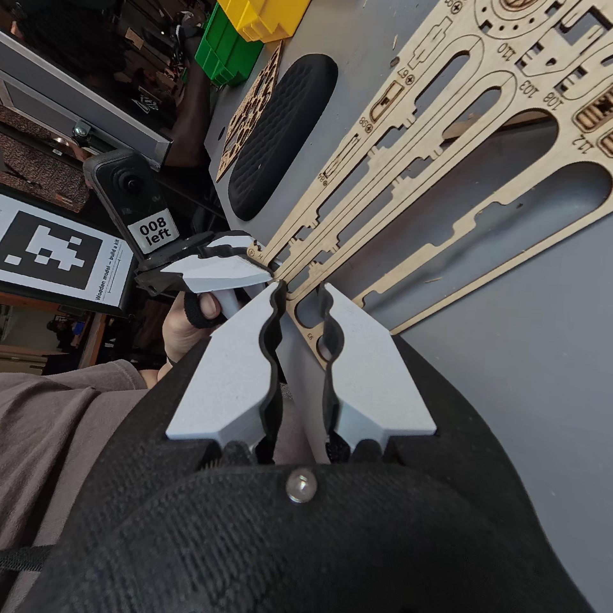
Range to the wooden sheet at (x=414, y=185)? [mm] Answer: 103
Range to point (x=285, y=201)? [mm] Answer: 256
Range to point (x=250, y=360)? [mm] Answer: 84
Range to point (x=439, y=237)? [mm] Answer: 123
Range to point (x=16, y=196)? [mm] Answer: 568
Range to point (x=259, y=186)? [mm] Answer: 278
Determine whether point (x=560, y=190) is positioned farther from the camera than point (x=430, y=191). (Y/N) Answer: N.
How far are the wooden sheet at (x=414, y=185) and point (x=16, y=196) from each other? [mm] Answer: 850
